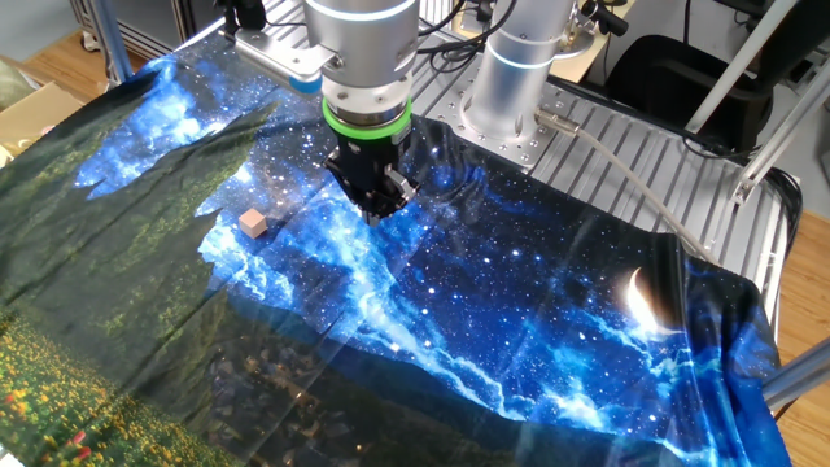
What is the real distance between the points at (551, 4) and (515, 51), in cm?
9.9
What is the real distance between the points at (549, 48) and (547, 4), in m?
0.088
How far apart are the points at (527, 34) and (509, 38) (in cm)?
3.3
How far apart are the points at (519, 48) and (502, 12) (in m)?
0.065
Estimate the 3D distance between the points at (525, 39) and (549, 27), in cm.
4.1
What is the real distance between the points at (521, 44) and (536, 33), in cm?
3.1
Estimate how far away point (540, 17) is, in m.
0.942
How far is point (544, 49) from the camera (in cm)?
99.4
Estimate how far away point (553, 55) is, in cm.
102.4
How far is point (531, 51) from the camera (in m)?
0.992
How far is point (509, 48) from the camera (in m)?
1.001
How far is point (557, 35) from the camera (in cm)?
98.3
